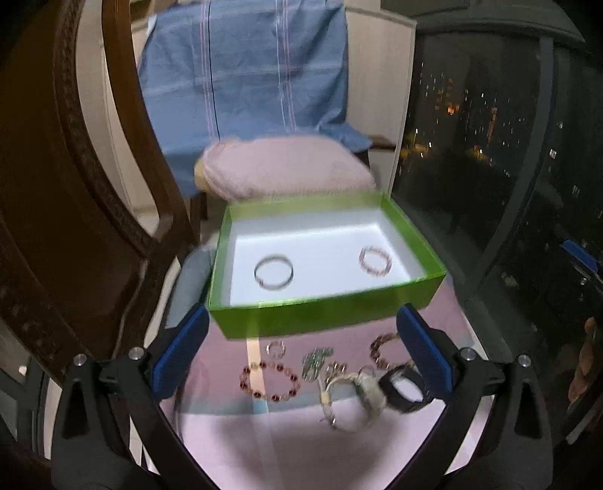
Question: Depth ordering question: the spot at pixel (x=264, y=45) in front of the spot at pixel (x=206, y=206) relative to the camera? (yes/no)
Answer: Yes.

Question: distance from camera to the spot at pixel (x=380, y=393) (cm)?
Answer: Maybe 17.4 cm.

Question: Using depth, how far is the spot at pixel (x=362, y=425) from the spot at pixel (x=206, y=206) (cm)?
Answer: About 112.9 cm apart.

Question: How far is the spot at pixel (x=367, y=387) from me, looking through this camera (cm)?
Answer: The spot at pixel (x=367, y=387) sits about 17.8 cm away.

